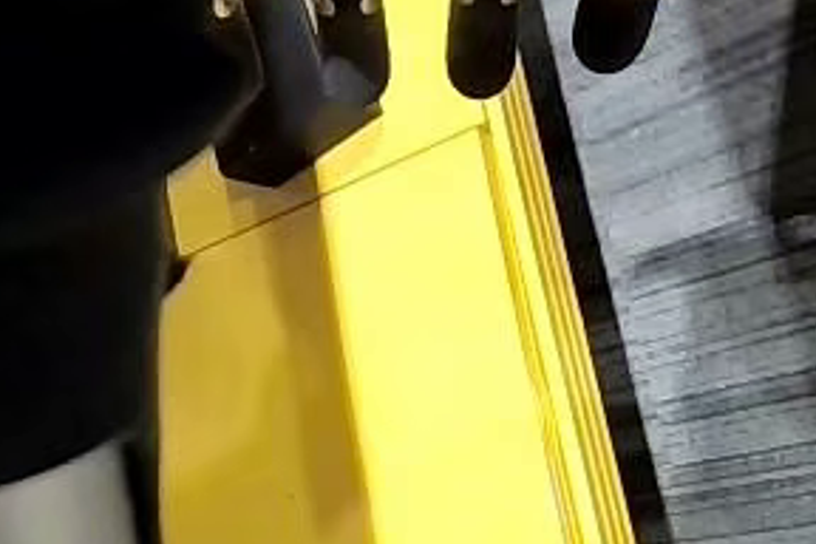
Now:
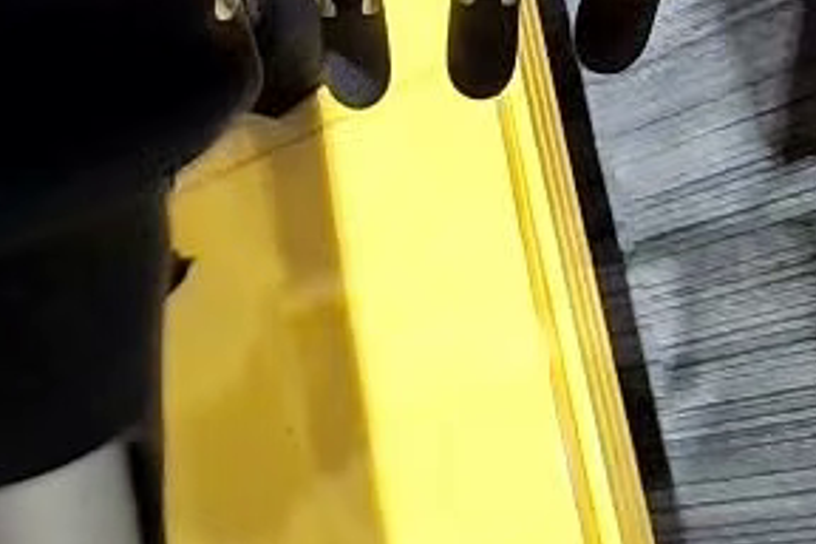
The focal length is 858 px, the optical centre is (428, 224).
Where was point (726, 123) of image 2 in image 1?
[715, 182]
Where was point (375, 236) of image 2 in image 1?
[371, 298]
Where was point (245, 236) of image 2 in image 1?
[246, 297]
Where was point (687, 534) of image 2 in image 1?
out of view
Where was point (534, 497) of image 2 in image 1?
out of view
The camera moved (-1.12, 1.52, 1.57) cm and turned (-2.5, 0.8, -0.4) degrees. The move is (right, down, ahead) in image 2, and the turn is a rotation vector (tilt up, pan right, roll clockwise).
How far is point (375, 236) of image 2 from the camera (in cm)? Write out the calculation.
Same point in image 1: (371, 298)
Lens distortion: small
With the camera's turn undone = (371, 298) rotated by (2.5, -0.8, 0.4) degrees = (359, 260)
Disparity in y = 260 - 236 = 24 px
Pixels from centre = 260 - 224 = 36 px
Depth = (focal length * move down - pixels from centre * move ahead) / disparity = (858 * 1.52 - 36 * 1.57) / 24 = (1304.16 - 56.52) / 24 = 1247.64 / 24 = 52.0 cm
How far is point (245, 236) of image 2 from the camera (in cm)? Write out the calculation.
Same point in image 1: (246, 297)
Lens distortion: small
With the camera's turn undone = (246, 297) rotated by (2.5, -0.8, 0.4) degrees = (234, 258)
Disparity in y = 258 - 236 = 22 px
Pixels from centre = 258 - 224 = 34 px
Depth = (focal length * move down - pixels from centre * move ahead) / disparity = (858 * 1.52 - 34 * 1.57) / 22 = (1304.16 - 53.38) / 22 = 1250.78 / 22 = 56.9 cm
